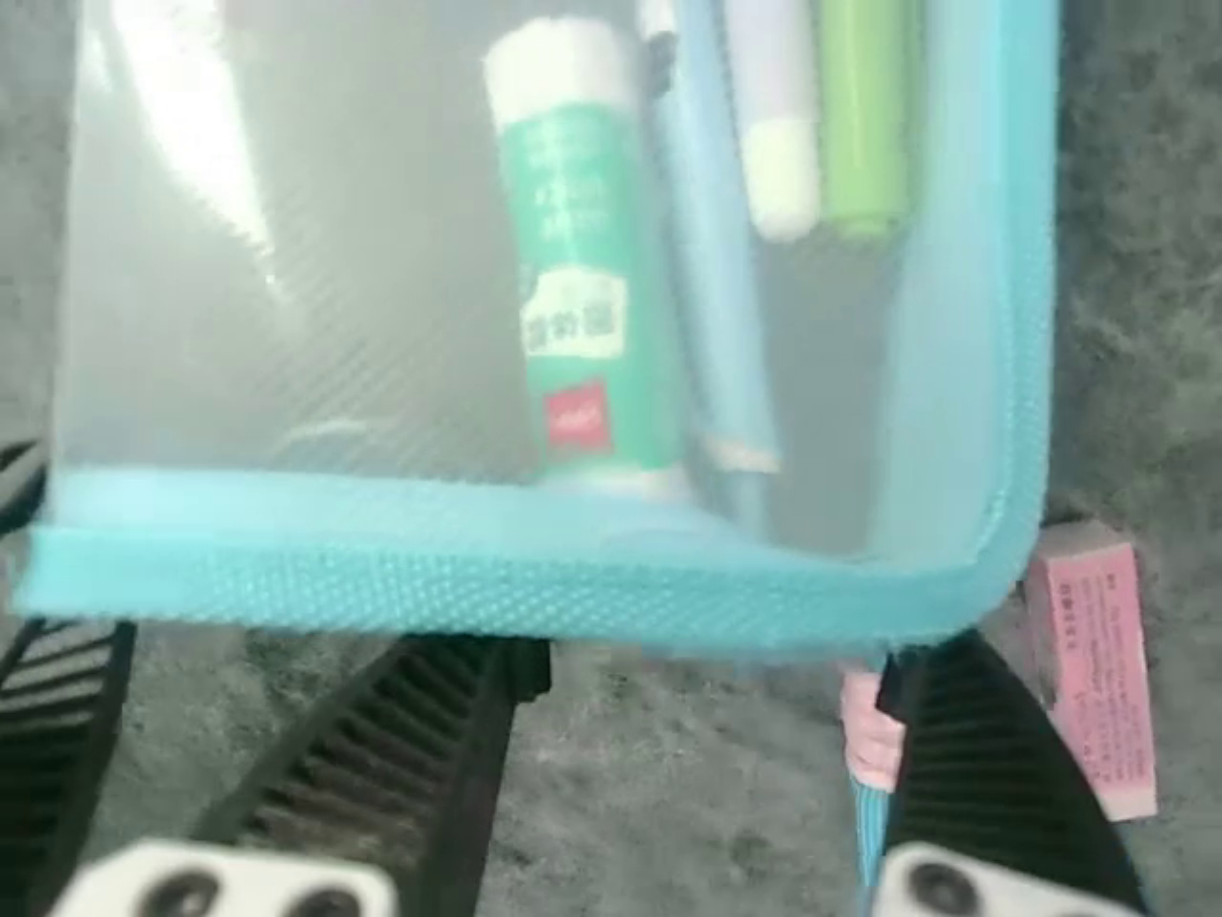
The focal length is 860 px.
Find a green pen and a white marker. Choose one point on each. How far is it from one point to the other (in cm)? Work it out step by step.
Green pen: at (863, 113), depth ~ 14.4 cm
White marker: at (772, 113), depth ~ 14.4 cm
Gap across the image ~ 1.5 cm
Depth gap = 14.4 - 14.4 = 0.0 cm
Distance = sqrt(gap across the image**2 + depth gap**2) = sqrt(1.5**2 + 0.0**2) = 1.5 cm
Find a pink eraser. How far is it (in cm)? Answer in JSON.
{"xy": [1093, 648], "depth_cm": 16.3}
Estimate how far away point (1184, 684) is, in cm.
18.1
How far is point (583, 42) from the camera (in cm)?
14.1
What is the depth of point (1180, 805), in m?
0.19
